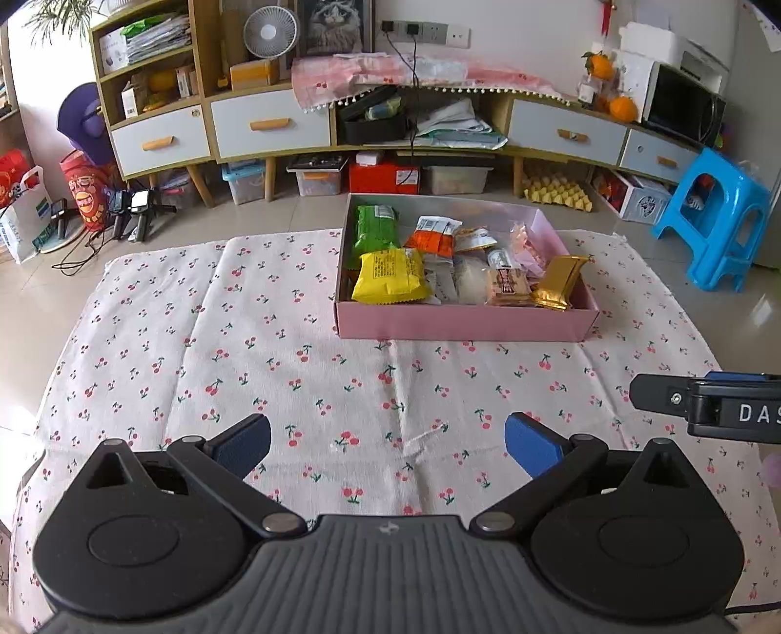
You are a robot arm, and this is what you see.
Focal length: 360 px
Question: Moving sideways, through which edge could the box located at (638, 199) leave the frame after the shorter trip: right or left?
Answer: right

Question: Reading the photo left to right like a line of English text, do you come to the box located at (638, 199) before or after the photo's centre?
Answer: after

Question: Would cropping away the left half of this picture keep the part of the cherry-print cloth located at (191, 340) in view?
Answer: no

